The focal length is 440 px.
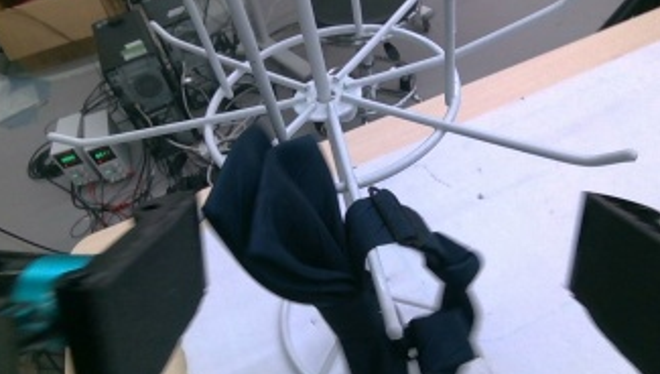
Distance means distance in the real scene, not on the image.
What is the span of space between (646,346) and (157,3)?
178.5cm

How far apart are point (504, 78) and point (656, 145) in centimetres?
17.8

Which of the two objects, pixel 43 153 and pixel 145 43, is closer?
pixel 145 43

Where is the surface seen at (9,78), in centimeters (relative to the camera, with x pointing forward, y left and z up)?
(210.2, 151.4, 51.3)

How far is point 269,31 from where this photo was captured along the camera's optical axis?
78.49 inches

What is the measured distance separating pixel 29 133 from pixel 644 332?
2149mm

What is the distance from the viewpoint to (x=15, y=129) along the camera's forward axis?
5.994 ft

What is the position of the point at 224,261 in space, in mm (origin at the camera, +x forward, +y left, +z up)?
(380, 91, -64)

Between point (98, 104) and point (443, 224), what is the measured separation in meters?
1.812

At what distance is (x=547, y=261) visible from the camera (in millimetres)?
330

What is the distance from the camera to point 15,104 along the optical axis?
75.91 inches

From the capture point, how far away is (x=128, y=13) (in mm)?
1513

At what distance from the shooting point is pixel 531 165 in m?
0.396

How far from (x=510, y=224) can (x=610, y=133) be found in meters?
0.150

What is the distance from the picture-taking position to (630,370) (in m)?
0.269

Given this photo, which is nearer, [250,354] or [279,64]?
[250,354]

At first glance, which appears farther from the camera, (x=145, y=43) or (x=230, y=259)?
(x=145, y=43)

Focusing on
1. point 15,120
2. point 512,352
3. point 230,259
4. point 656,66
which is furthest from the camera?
point 15,120

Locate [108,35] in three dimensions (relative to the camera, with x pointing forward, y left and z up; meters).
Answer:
(1.422, 0.709, 0.485)

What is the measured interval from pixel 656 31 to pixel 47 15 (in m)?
2.232

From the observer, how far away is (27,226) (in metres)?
1.430

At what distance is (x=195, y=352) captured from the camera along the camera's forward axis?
327 millimetres

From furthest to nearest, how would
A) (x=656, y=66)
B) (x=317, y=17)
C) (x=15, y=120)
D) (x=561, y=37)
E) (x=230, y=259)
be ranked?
1. (x=15, y=120)
2. (x=561, y=37)
3. (x=317, y=17)
4. (x=656, y=66)
5. (x=230, y=259)
